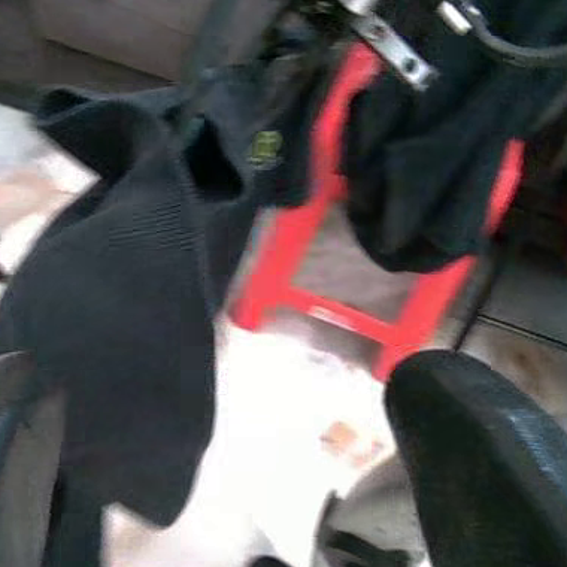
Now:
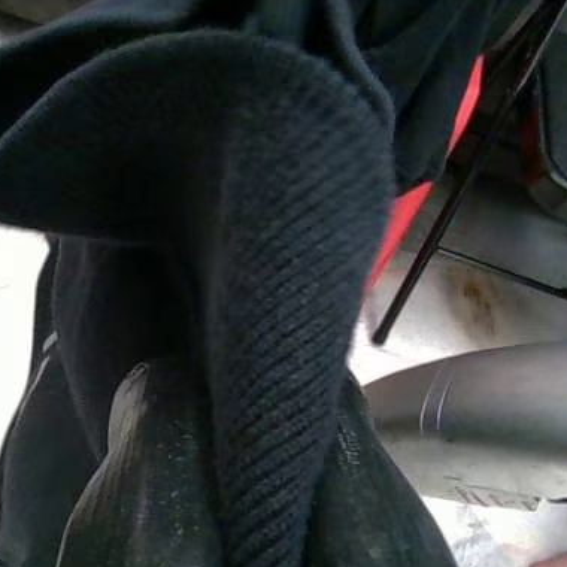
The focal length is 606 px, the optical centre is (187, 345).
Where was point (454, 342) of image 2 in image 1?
hidden
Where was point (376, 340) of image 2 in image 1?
hidden
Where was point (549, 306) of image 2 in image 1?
out of view
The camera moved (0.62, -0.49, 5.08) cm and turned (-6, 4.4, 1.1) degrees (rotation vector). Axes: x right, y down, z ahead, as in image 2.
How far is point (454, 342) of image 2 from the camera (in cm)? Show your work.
In image 1: hidden, so can't triangulate
Depth by eye ≈ 107.1 cm
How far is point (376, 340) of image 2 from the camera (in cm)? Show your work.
In image 1: hidden, so can't triangulate
Depth by eye ≈ 103.7 cm
